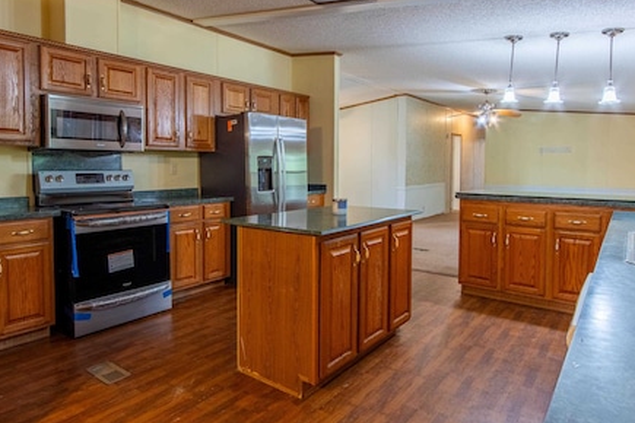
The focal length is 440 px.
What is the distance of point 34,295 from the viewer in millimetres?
3009

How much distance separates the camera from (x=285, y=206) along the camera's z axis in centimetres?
459

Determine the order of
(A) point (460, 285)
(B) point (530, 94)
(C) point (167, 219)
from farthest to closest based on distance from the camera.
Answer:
1. (B) point (530, 94)
2. (A) point (460, 285)
3. (C) point (167, 219)

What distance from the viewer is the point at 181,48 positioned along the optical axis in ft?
13.8

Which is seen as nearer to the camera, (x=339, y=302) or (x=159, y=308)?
(x=339, y=302)

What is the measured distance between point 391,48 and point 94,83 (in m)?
3.17

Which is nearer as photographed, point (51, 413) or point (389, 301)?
point (51, 413)

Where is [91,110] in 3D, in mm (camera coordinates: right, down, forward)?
(-1686, -763, 3279)

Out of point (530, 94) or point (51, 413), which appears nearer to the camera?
point (51, 413)

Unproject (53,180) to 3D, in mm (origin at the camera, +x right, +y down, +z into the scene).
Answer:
(-1924, -237, 3250)

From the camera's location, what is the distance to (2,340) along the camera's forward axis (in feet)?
9.63

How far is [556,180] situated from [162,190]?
949 centimetres

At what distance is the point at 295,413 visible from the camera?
227cm

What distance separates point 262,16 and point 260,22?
240mm

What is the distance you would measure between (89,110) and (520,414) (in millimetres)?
3359

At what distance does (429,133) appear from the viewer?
29.9 feet

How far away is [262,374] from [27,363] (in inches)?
57.3

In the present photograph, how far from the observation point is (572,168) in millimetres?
10260

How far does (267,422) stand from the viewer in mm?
2195

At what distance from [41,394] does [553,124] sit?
10962 mm

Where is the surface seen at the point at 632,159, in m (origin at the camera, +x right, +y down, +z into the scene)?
(7.06, -1.18, 9.84)

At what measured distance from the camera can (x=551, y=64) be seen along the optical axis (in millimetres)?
5602

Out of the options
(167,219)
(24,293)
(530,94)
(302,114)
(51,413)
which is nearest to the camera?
(51,413)
